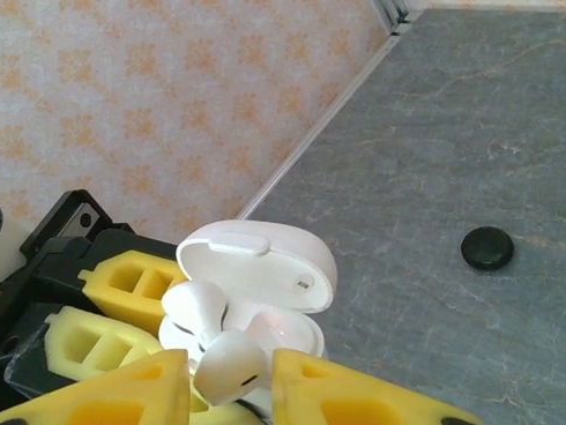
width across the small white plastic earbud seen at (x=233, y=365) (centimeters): 1.7
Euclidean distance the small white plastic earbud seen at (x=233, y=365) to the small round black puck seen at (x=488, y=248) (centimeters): 45.7
